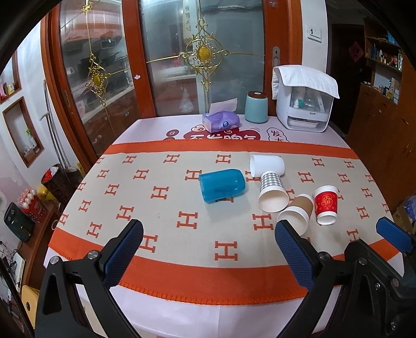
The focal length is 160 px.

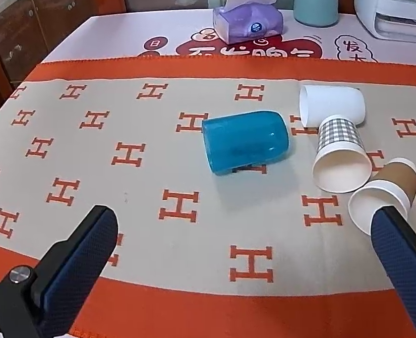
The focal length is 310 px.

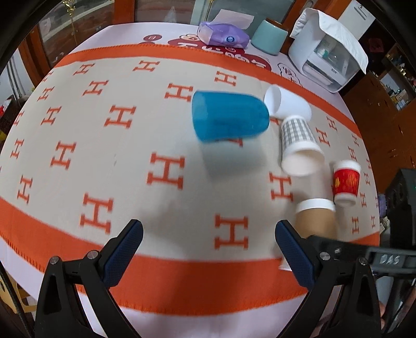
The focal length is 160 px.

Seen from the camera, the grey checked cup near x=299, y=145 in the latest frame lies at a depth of 19 centimeters.
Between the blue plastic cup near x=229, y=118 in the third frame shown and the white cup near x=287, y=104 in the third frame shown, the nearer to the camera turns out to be the blue plastic cup.
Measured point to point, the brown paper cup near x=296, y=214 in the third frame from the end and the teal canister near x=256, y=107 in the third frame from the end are 52 centimeters apart.
